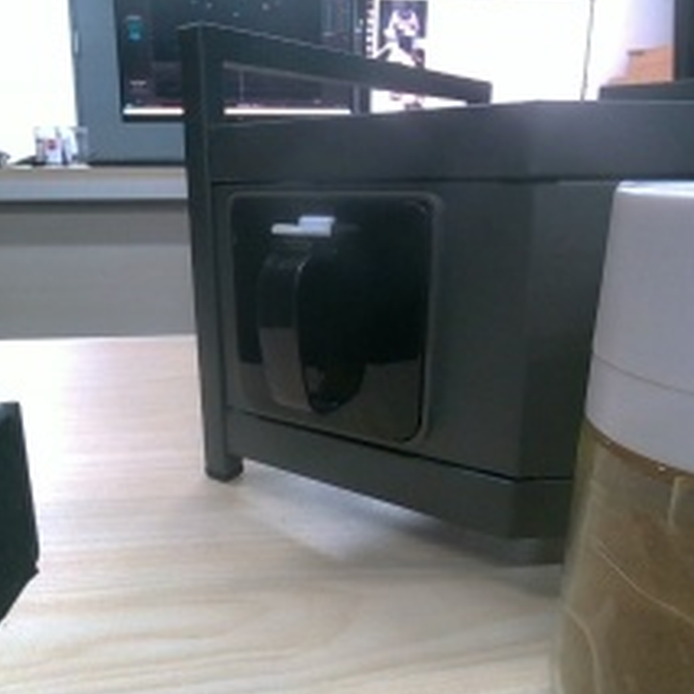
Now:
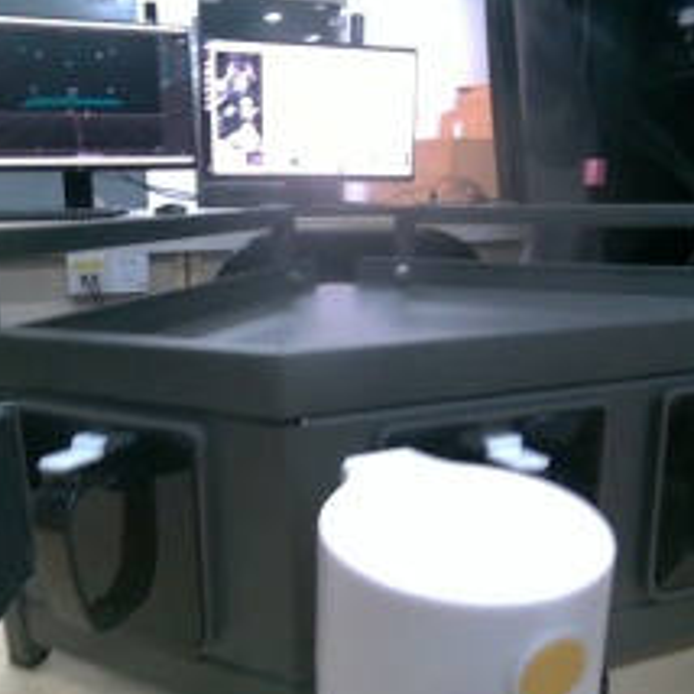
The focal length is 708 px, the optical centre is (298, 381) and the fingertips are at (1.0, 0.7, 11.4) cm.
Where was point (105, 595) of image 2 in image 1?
[321, 384]
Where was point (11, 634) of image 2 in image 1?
[209, 446]
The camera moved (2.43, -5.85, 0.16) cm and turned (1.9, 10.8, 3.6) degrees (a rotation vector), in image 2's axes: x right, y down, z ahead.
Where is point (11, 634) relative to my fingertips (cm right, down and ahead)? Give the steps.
Same point in image 1: (209, 446)
Lens distortion: small
Corrected for the turn = (209, 446) rotated by (-1.9, -10.8, -3.6) degrees = (73, 483)
Parallax in y = 483 - 634 = -151 px
Pixels from centre = 483 - 381 = 102 px
Depth = (focal length * move down - pixels from centre * move ahead) / parallax = (708 * (-5.85) - 102 * 0.16) / (-151) = (-4141.8 - 16.32) / (-151) = -4158.12 / (-151) = 27.5 cm
Right of the camera = (x - centre x) * depth / focal length = (11 - 298) * 27.5 / 708 = -11.1 cm
Down from the camera = (y - centre y) * depth / focal length = (634 - 381) * 27.5 / 708 = 9.8 cm
From the fingertips = (right, down, depth) - fingertips = (-11.1, 9.8, 27.5) - (1.0, 0.7, 11.4) = (-12.1, 9.1, 16.1) cm
Between the fingers? no
